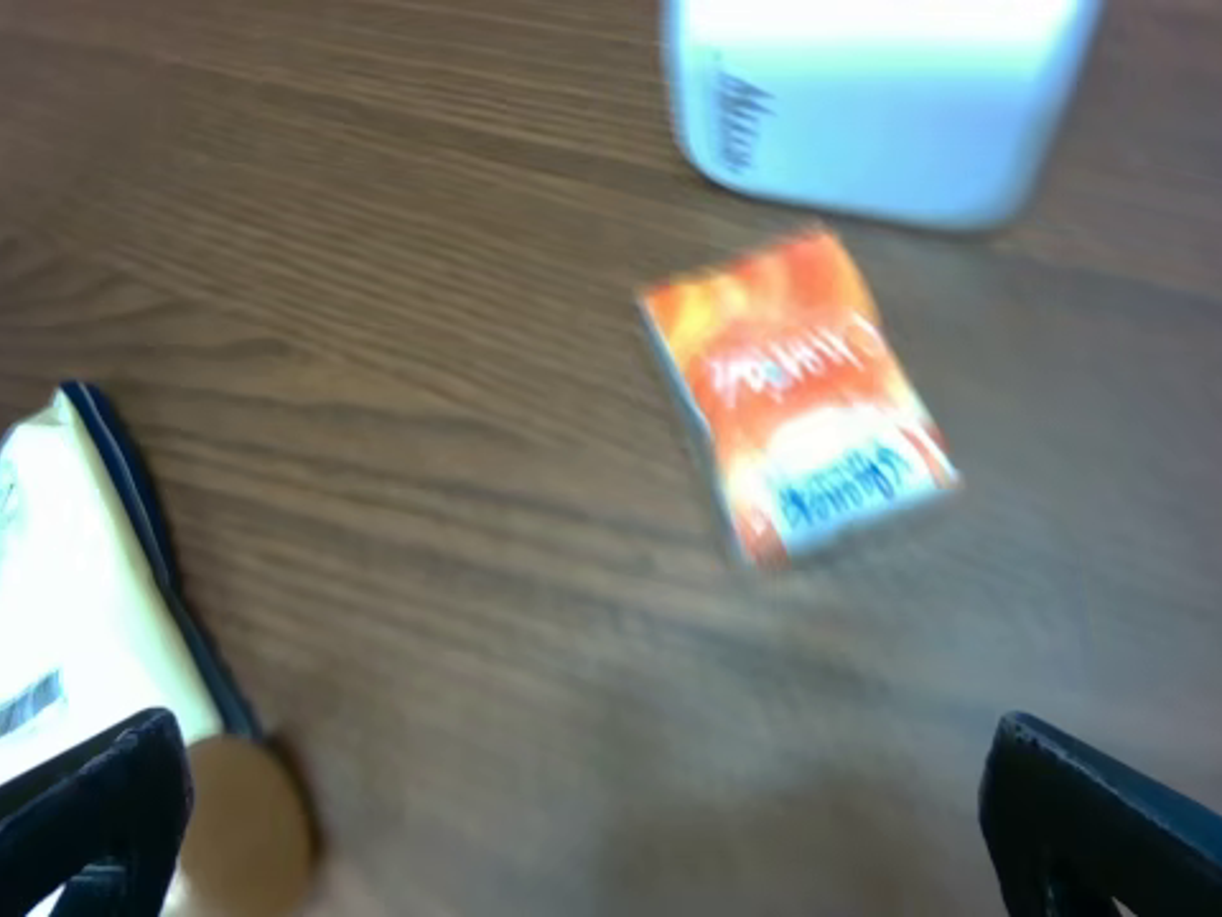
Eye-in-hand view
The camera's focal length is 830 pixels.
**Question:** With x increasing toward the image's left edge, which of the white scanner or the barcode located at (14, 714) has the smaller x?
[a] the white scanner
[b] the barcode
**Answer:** [a] the white scanner

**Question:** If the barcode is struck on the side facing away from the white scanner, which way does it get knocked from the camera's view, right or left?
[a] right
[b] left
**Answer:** [a] right

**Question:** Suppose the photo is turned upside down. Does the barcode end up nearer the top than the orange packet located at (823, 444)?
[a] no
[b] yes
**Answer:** [b] yes

